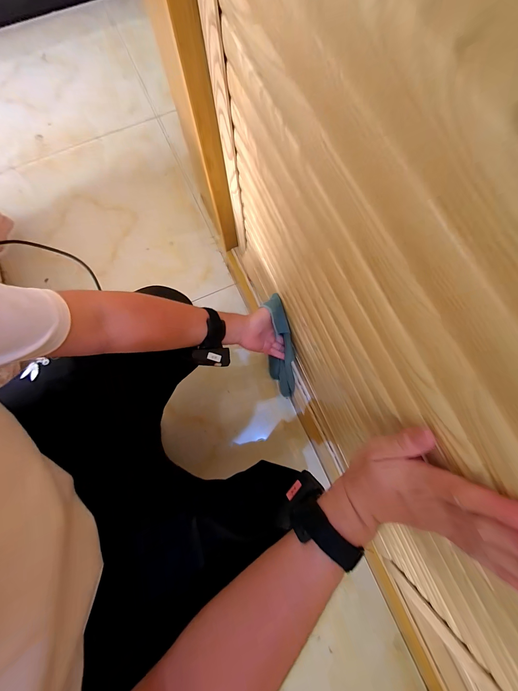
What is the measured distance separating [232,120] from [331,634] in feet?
3.642

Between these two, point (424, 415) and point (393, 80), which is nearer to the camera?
point (393, 80)

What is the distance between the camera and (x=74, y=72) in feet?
3.504

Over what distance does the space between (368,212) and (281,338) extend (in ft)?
1.438

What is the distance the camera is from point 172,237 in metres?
0.922

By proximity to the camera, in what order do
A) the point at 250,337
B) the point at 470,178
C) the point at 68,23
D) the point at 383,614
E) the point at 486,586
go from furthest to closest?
the point at 68,23
the point at 383,614
the point at 250,337
the point at 486,586
the point at 470,178

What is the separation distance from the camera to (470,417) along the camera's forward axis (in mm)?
189

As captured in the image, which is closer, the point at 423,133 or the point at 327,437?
the point at 423,133

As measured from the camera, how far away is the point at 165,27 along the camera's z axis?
1273 millimetres

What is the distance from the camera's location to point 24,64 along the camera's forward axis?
109.6 cm

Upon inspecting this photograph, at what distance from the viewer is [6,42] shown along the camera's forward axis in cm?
111.9

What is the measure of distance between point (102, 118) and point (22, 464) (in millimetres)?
1296

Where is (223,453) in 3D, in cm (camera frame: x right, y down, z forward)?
(-10.0, 30.1, 76.1)

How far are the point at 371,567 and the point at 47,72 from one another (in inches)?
82.18

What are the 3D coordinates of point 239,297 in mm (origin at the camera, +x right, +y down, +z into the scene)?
(-64, -156, 888)

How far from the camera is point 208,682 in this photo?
9.06 inches

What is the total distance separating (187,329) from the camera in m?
0.448

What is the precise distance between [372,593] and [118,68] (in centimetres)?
197.5

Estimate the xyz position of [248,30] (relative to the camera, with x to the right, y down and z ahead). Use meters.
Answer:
(-0.009, -0.290, 0.251)

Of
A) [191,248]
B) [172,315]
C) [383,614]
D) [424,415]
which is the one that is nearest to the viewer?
[424,415]

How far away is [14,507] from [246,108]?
0.505 m

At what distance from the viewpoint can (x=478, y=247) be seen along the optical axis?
13.0cm

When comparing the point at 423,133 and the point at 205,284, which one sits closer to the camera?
the point at 423,133
